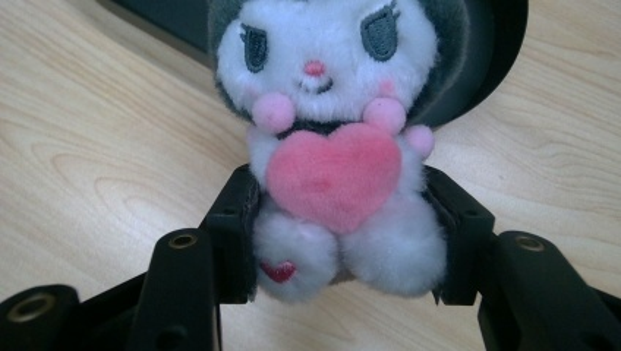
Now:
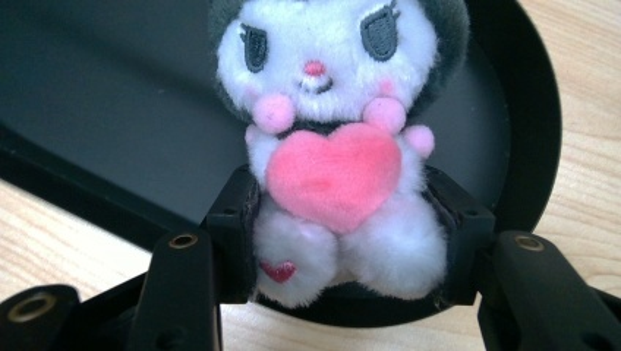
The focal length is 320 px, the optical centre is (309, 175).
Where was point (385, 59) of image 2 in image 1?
moved
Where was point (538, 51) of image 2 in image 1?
out of view
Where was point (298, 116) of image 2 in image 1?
moved
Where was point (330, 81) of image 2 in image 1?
moved
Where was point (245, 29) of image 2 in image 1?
moved
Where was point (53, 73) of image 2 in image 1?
out of view
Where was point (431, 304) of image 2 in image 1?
hidden
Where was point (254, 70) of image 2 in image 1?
moved
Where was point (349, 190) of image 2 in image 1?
moved
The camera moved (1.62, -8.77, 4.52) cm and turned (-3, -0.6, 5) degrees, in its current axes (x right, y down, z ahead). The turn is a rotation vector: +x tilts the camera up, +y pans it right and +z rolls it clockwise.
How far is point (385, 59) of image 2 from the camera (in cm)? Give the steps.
Same point in image 1: it moved, so can't triangulate
Estimated depth ~ 6.3 cm
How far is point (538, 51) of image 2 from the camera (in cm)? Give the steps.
Same point in image 1: out of view, so can't triangulate
Estimated depth ~ 12.1 cm
